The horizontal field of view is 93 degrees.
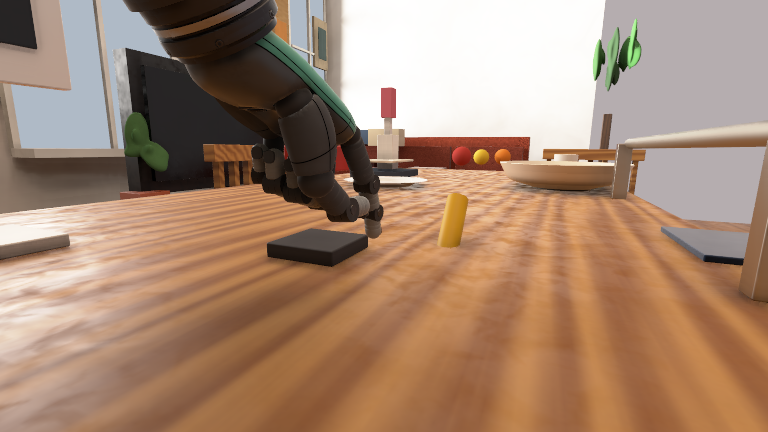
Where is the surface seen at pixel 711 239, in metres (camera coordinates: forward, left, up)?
(0.448, -0.401, -0.029)

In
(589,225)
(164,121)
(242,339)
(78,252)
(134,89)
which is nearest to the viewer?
(242,339)

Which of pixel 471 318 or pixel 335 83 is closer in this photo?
pixel 471 318

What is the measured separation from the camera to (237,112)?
0.751 ft

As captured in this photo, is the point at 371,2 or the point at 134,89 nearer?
the point at 134,89

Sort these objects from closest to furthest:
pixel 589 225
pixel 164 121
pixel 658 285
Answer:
pixel 658 285 < pixel 589 225 < pixel 164 121

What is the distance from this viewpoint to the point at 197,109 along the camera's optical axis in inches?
83.32

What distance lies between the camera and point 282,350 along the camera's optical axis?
0.208m

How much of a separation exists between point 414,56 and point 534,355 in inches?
219.11

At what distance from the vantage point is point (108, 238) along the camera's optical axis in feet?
1.492

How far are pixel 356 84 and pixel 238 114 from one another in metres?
5.783

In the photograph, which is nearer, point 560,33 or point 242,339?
point 242,339

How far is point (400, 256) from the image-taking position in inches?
15.42

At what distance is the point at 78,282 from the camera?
308 mm

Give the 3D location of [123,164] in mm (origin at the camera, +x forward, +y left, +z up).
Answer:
(3177, 2262, 447)

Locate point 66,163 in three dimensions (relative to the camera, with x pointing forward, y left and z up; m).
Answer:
(2.797, 2.427, 0.401)

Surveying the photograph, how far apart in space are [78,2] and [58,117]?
88.7 centimetres

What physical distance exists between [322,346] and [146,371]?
9.0cm

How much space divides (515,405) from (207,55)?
0.700 feet

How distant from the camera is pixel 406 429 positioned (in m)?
0.150

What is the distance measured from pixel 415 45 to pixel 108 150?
401.4 centimetres

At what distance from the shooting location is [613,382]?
0.598 ft

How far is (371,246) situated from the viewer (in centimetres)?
43.0
